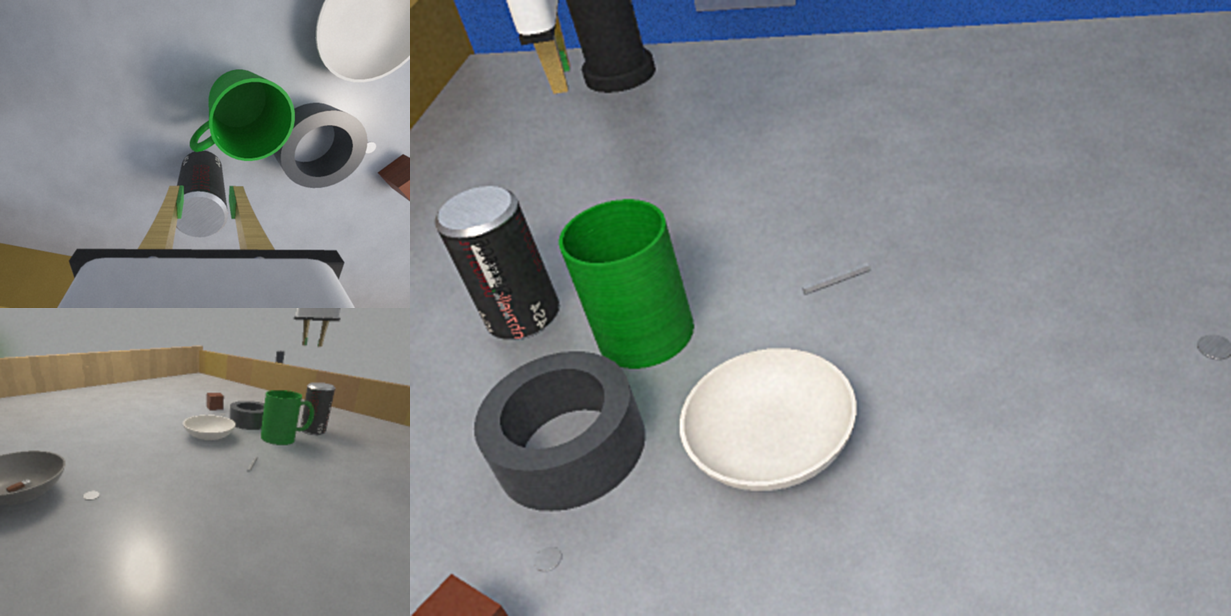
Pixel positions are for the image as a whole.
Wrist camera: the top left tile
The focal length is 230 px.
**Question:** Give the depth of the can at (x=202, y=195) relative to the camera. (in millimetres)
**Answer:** 246 mm.

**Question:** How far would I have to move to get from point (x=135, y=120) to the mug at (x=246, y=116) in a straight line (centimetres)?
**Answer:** 16.5 cm.

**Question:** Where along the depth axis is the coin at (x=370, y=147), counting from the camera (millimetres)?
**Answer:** 348 mm.

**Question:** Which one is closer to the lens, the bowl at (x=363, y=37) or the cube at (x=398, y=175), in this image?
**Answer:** The bowl.

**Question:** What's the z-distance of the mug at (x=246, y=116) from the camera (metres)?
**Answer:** 0.328 m.

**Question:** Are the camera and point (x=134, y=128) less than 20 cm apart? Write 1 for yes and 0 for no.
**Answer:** 0

